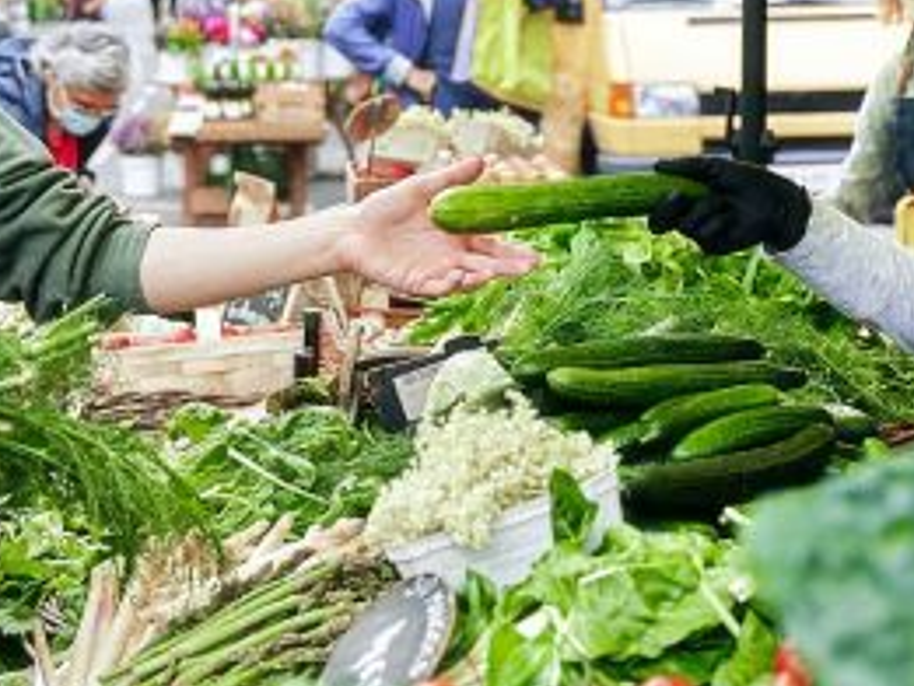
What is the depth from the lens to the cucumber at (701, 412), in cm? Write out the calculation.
Edges: (618, 451), (774, 386)
Actual size across the line of sight ≈ 29.3 cm
Size in the image = √((774 − 618)² + (451 − 386)²) = 169 px
Focal length ≈ 1890 px
Depth = focal length × actual size ÷ size in the image = 1890 × 29.3 ÷ 169 = 327.7 cm
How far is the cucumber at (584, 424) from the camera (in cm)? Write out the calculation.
Edges: (545, 412), (631, 422)
Actual size across the line of sight ≈ 15.3 cm
Size in the image = √((631 − 545)² + (422 − 412)²) = 87 px
Depth = focal length × actual size ÷ size in the image = 1890 × 15.3 ÷ 87 = 332.4 cm
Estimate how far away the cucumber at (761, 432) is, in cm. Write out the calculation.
Edges: (671, 452), (829, 412)
Actual size across the line of sight ≈ 28.2 cm
Size in the image = √((829 − 671)² + (452 − 412)²) = 163 px
Depth = focal length × actual size ÷ size in the image = 1890 × 28.2 ÷ 163 = 327.0 cm
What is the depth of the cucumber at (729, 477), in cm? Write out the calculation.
Edges: (622, 497), (835, 449)
Actual size across the line of sight ≈ 36.3 cm
Size in the image = √((835 − 622)² + (497 − 449)²) = 218 px
Depth = focal length × actual size ÷ size in the image = 1890 × 36.3 ÷ 218 = 314.7 cm
